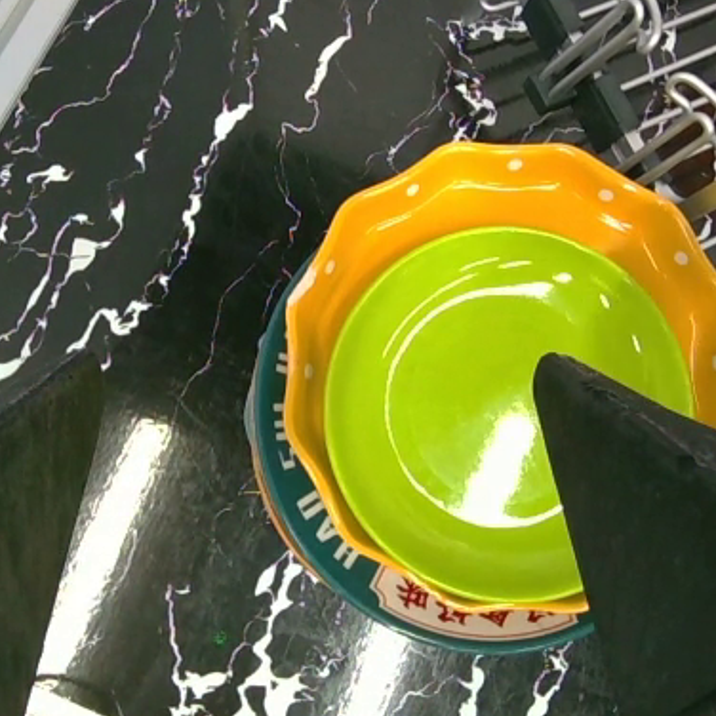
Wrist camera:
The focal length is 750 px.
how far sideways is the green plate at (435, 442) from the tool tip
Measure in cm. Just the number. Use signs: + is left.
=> -4.2
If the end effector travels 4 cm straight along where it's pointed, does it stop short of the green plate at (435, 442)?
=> Yep
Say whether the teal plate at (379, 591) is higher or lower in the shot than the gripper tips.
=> Lower
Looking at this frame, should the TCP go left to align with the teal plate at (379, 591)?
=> Nope
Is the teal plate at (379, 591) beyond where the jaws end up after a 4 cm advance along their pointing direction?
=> Nope
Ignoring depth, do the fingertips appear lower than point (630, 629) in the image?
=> Nope
